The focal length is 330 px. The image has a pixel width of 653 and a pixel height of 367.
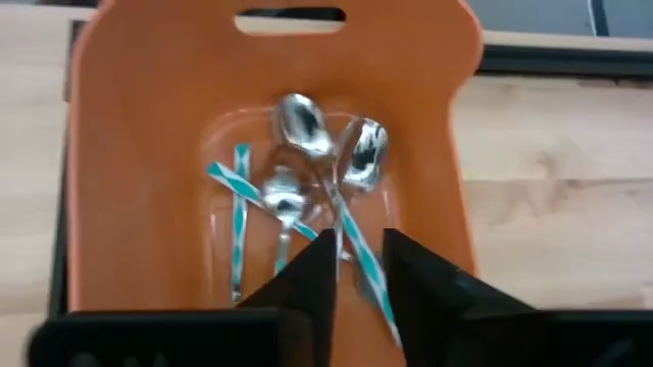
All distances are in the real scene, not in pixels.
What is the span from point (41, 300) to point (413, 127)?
28.2cm

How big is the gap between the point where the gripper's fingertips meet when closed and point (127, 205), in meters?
0.123

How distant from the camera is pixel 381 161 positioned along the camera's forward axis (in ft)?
0.827

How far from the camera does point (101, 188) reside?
0.145 metres

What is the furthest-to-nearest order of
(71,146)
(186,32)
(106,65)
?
(186,32) > (106,65) > (71,146)

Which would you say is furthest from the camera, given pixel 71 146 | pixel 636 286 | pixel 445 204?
pixel 636 286

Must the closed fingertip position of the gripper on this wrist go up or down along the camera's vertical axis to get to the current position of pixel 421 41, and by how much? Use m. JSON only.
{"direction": "up", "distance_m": 0.101}

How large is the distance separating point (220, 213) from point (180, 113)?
0.073m

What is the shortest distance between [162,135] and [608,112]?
382 mm

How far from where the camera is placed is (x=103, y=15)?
0.144 meters

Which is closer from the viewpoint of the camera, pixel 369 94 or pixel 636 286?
pixel 369 94

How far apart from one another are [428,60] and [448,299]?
16.5 cm

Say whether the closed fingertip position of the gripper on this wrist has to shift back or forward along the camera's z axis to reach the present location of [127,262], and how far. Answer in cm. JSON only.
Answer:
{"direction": "forward", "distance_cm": 4.8}

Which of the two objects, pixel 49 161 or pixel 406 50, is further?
pixel 49 161

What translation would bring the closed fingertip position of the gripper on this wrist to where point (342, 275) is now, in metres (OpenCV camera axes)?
(-0.001, 0.047, 0.135)

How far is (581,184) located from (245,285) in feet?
0.978

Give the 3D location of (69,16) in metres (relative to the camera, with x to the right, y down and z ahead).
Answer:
(-0.206, -0.135, 0.259)

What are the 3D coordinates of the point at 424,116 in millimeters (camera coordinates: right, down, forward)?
(62, -46, 215)

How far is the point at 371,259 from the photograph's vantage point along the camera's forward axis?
240 millimetres

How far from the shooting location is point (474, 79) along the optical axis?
0.294 meters

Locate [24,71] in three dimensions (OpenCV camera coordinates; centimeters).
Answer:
(-23.1, -8.7, 24.8)

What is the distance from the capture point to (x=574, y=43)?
304 mm

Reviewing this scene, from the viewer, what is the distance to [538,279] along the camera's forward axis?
0.889 feet

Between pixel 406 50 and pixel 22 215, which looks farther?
pixel 22 215

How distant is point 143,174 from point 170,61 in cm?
6.5

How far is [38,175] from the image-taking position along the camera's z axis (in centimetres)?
23.7

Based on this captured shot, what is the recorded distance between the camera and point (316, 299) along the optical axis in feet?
0.214
